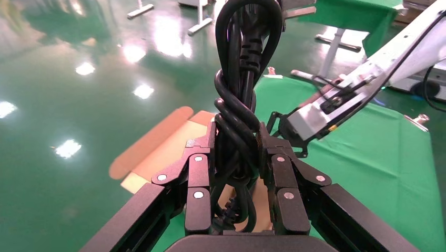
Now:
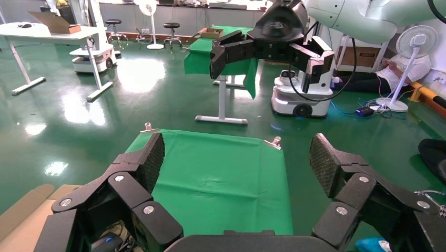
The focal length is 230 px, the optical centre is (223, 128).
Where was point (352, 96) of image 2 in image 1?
out of view
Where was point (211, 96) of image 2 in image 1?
[310, 51]
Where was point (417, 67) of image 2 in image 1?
out of view
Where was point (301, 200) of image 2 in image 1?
hidden
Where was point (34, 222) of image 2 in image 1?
[182, 137]
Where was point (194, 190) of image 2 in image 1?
[325, 149]
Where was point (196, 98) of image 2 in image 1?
[294, 50]
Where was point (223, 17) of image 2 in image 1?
out of view
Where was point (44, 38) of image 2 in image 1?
out of view
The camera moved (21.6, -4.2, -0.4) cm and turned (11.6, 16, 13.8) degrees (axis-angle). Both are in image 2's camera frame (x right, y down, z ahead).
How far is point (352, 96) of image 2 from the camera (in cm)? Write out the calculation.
Same point in image 1: out of view, so can't triangulate
Depth ≈ 299.6 cm
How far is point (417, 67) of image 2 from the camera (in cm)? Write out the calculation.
Same point in image 1: out of view, so can't triangulate
Depth ≈ 269.0 cm
